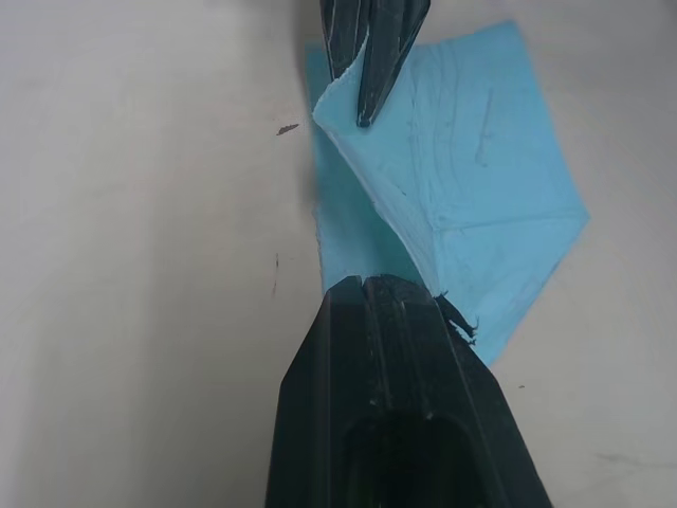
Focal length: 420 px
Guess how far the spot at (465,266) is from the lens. 10.6 cm from the camera.
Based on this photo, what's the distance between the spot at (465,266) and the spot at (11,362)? The distance is about 11.8 cm.
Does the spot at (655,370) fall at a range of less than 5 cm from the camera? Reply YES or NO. NO
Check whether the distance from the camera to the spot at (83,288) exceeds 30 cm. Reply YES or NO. NO
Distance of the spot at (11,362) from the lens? Maybe 10.4 cm.
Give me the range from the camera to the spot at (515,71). It's 14.4 cm away.
